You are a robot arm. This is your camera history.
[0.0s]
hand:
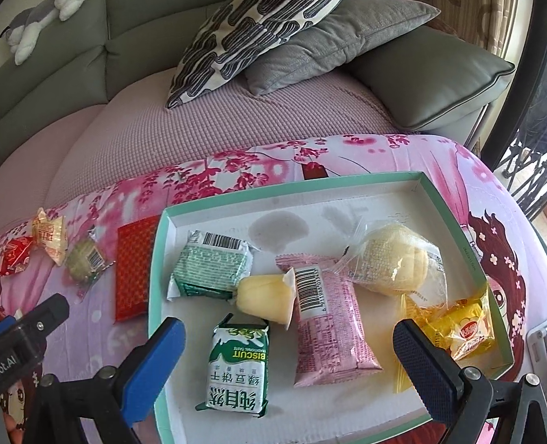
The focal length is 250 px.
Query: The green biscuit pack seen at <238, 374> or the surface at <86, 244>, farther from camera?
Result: the surface at <86, 244>
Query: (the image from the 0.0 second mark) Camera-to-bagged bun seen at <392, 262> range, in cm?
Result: 16.3 cm
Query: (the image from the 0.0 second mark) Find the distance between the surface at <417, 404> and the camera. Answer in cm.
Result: 13.5 cm
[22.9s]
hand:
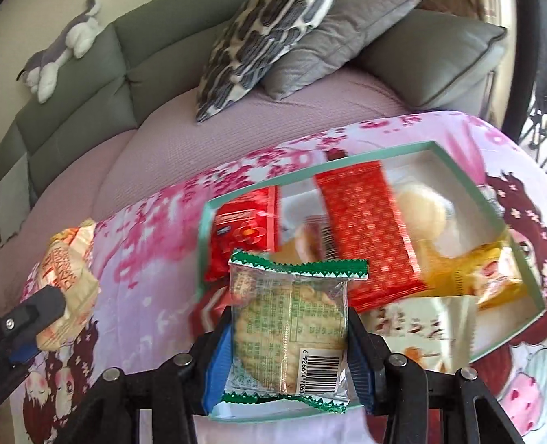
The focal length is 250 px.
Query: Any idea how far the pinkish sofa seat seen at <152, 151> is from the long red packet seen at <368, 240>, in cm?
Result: 49.5 cm
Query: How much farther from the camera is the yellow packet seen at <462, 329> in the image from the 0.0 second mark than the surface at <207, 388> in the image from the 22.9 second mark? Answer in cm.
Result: 6.3 cm
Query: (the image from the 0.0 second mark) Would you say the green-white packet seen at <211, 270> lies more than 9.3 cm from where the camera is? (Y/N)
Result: Y
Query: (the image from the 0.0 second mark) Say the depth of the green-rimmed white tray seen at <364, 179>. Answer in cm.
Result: 25.1 cm
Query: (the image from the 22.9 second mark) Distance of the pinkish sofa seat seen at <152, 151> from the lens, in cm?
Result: 49.2 cm
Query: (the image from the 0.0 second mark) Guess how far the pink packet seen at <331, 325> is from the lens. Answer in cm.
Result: 15.3 cm
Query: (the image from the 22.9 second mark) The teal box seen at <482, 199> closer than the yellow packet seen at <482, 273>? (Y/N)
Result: N
